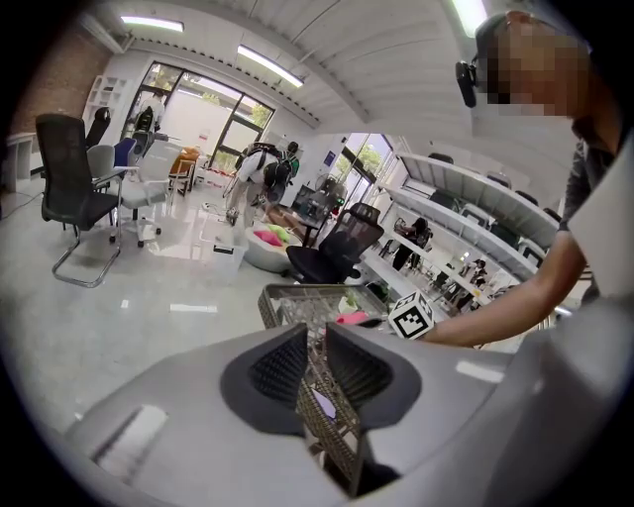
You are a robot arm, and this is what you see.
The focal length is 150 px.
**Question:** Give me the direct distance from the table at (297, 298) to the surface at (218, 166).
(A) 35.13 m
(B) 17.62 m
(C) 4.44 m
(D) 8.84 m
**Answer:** (C)

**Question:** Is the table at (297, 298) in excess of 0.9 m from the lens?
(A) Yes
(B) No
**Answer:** (B)

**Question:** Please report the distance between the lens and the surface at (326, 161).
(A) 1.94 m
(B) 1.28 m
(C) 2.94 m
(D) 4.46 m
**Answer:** (D)

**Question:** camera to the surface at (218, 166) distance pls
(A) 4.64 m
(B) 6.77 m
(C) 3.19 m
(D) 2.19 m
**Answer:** (C)

